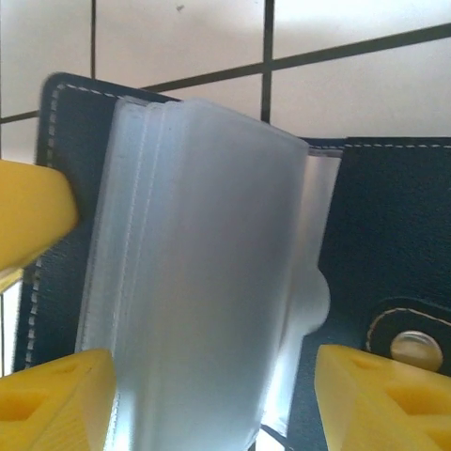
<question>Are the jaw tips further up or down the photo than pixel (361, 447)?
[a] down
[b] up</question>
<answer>[b]</answer>
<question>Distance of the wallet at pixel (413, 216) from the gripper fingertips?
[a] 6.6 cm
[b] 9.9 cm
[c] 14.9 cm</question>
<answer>[a]</answer>
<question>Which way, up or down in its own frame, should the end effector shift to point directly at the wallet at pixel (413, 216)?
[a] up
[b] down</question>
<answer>[a]</answer>
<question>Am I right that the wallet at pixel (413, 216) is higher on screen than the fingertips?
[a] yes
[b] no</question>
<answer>[a]</answer>
